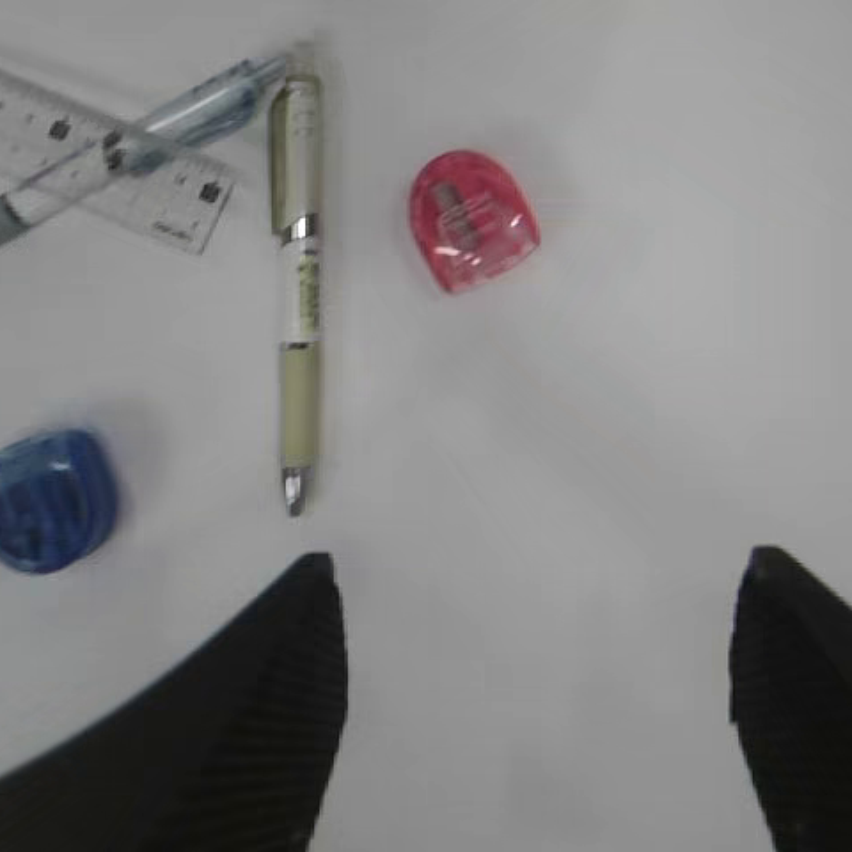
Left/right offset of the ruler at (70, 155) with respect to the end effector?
14.1 cm left.

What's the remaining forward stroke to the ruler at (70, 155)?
18.3 cm.

